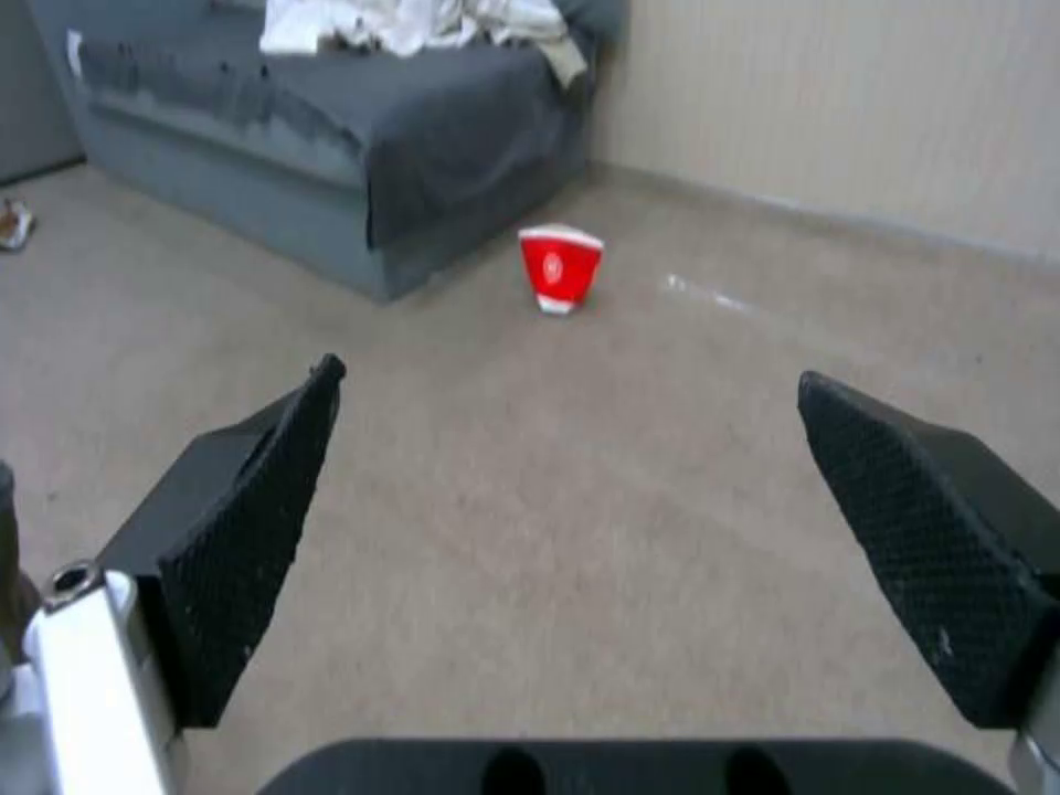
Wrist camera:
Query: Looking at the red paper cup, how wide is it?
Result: About 0.131 metres.
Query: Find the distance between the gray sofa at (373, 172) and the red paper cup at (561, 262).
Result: About 0.329 metres.
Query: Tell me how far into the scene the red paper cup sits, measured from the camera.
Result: About 0.949 metres.
